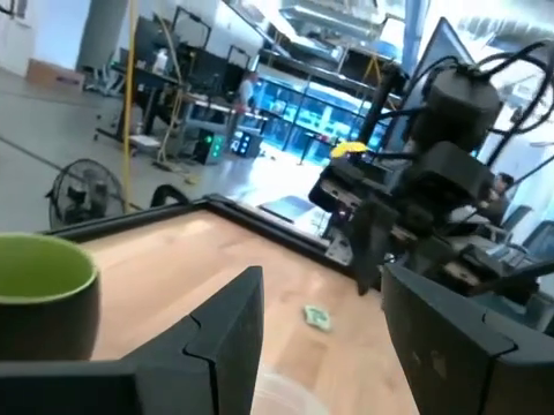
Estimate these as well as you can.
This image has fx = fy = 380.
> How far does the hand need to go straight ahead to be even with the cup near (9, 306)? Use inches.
3.1 in
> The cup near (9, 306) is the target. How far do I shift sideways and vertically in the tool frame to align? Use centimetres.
left: 16.4 cm and down: 6.5 cm
